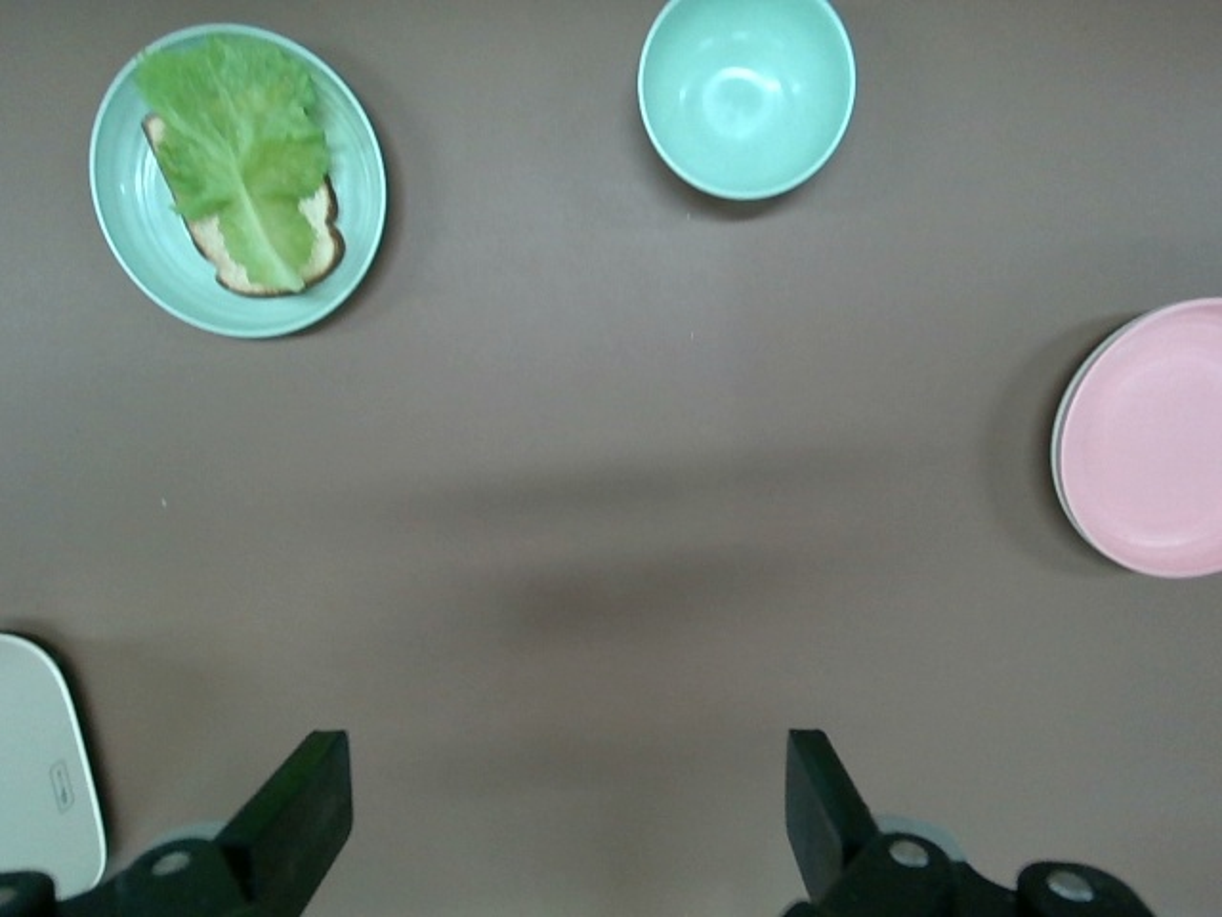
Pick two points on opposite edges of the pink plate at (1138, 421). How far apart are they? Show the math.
Actual size ~ 18.4 cm
Edge pixels: (1137, 319), (1137, 570)
Size in the image = 570 - 319 = 251 px
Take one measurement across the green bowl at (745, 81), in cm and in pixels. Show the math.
Actual size ~ 13.3 cm
Edge pixels: (640, 100), (852, 100)
Size in the image = 852 - 640 = 212 px
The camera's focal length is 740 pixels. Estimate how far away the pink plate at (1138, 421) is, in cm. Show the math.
Distance from the camera = focal length * actual size / size in the image = 740 * 18.4 / 251 = 54.2 cm
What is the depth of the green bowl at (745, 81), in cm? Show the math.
Distance from the camera = focal length * actual size / size in the image = 740 * 13.3 / 212 = 46.4 cm
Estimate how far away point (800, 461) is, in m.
0.550
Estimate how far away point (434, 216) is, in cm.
52.1
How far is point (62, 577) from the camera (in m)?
0.571
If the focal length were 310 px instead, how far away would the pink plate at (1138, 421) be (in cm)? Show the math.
Distance from the camera = focal length * actual size / size in the image = 310 * 18.4 / 251 = 22.7 cm
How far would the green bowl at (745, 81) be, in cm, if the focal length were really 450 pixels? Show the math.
Distance from the camera = focal length * actual size / size in the image = 450 * 13.3 / 212 = 28.2 cm
